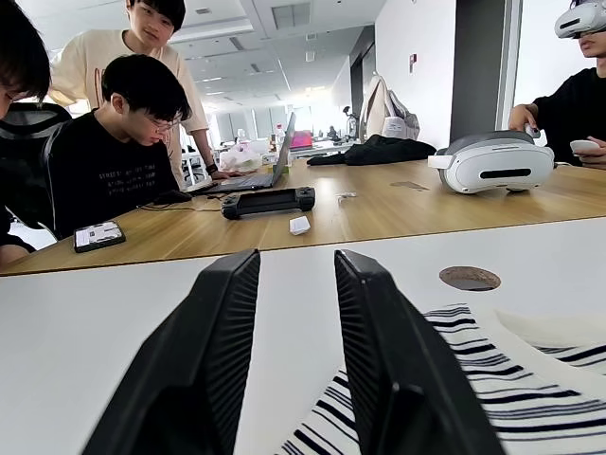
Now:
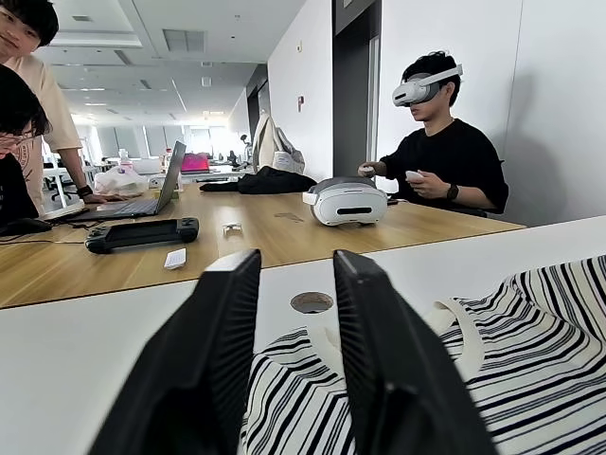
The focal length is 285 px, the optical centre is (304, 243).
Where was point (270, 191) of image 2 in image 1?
[380, 160]
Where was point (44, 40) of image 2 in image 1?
[176, 25]
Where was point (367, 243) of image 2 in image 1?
[524, 213]
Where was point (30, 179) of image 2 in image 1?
[172, 158]
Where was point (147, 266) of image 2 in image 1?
[274, 231]
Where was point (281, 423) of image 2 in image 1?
hidden
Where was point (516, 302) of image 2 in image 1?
out of view
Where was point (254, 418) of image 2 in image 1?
hidden
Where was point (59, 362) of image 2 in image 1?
hidden
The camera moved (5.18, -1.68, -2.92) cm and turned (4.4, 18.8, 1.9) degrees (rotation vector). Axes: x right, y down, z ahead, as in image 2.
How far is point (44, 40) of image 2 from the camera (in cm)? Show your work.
Same point in image 1: (176, 25)
Lens distortion: too large to triangulate
Estimated depth ≈ 95.0 cm
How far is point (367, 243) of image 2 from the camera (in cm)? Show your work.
Same point in image 1: (524, 213)
Lens distortion: small
Without the rotation = (524, 213) rotated by (-4.4, -18.8, -1.9) degrees = (400, 234)
Disparity in x = 400 - 367 = 33 px
Pixels from centre = 400 - 304 = 96 px
Depth = (focal length × move right - pixels from centre × move ahead) / disparity = (285 × 5.18 - 96 × (-2.92)) / 33 = (1476.3 - (-280.32)) / 33 = 1756.62 / 33 = 53.2 cm
